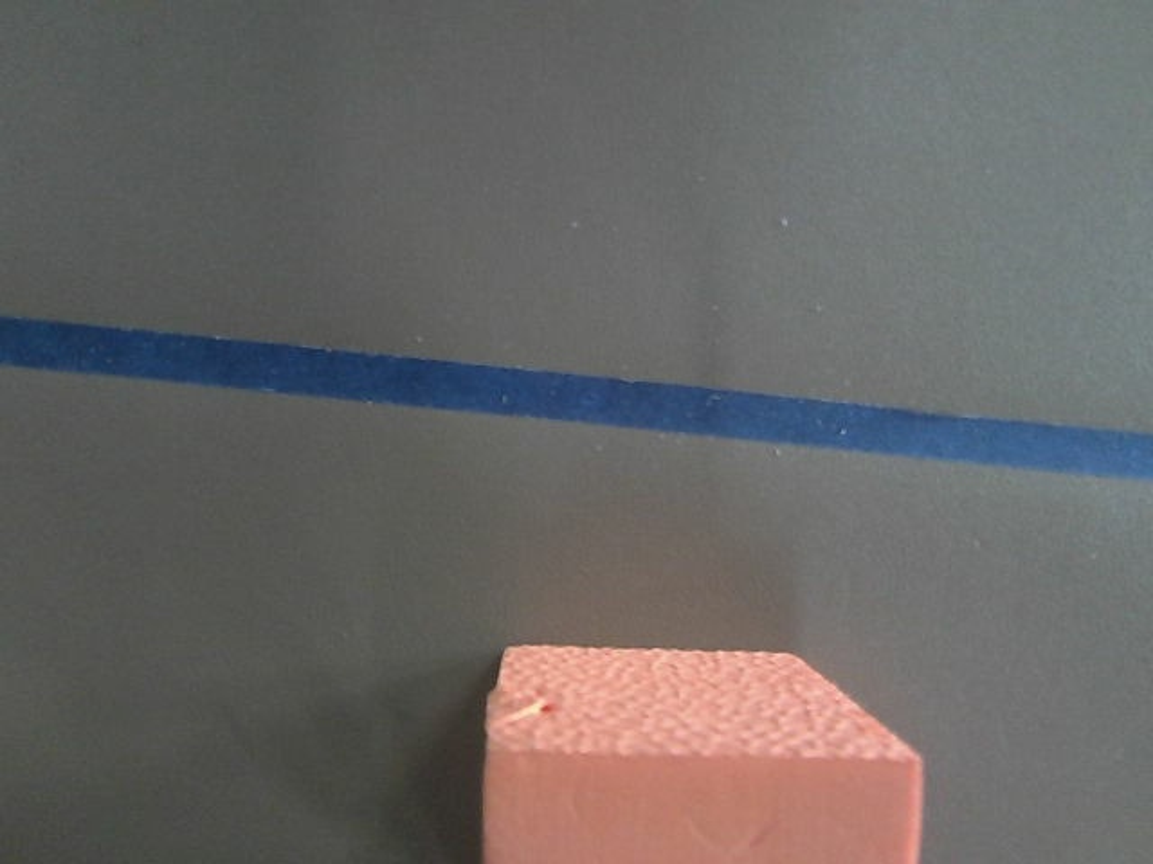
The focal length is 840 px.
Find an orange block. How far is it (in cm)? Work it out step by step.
Position in the image: (631, 756)
Endpoints: (487, 755), (916, 755)
Apparent span = 916 - 487 = 429 px
Actual span ~ 5.8 cm
Depth = focal length * actual span / apparent span = 840 * 5.8 / 429 = 11.4 cm
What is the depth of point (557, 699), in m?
0.135
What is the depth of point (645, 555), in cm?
17.2
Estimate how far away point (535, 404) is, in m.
0.171
